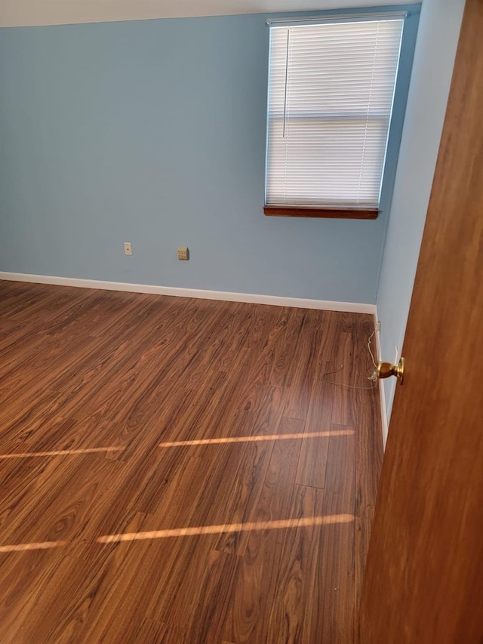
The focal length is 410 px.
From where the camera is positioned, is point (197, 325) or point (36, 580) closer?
point (36, 580)

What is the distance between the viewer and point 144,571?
1.36 m

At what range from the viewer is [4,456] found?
6.00ft

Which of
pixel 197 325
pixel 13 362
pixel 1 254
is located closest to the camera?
pixel 13 362

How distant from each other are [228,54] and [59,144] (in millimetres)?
1546

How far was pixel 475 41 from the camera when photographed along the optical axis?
1.78ft

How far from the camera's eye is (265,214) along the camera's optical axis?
3.18m

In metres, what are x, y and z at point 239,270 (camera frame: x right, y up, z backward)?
(-0.02, 0.42, -3.42)

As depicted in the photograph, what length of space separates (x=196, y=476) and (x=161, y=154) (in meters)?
2.51

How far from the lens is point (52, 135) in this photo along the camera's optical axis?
3377mm

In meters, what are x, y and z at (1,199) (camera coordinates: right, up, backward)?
(-2.14, 1.09, -3.67)

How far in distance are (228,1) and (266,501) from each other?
2831 millimetres

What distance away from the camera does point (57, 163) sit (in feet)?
11.3

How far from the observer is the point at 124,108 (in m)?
3.16

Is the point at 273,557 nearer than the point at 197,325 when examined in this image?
Yes

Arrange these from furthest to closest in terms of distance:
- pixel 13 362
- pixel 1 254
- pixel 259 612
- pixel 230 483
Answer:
pixel 1 254
pixel 13 362
pixel 230 483
pixel 259 612

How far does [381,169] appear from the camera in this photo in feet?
9.55

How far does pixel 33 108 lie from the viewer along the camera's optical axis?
3330 mm

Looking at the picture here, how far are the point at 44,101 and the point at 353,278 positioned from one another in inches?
111

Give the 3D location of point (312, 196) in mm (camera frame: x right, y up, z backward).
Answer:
(526, 933, -3080)

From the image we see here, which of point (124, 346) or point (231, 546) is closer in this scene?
point (231, 546)

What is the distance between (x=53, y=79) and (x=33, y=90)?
0.20 meters

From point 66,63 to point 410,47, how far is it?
2.46 meters
